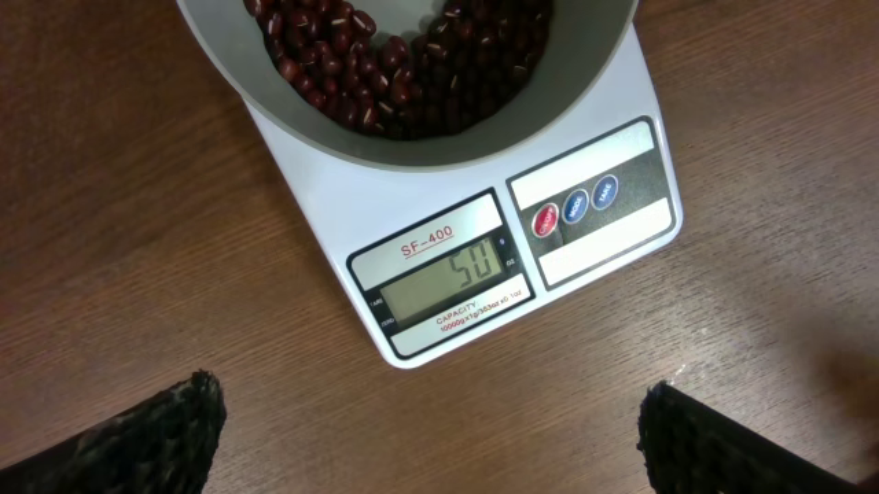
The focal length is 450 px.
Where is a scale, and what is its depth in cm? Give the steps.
Location: (459, 246)
Edges: (318, 240), (670, 159)
Span in the image = √((670 − 318)² + (240 − 159)²) = 361 px
Actual span ≈ 15.5 cm
Distance = focal length × actual span ÷ span in the image = 450 × 15.5 ÷ 361 = 19.3 cm
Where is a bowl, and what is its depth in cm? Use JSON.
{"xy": [596, 36], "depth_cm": 13.8}
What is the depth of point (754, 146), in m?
0.221
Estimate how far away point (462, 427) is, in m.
0.229
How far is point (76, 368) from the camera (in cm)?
19.8
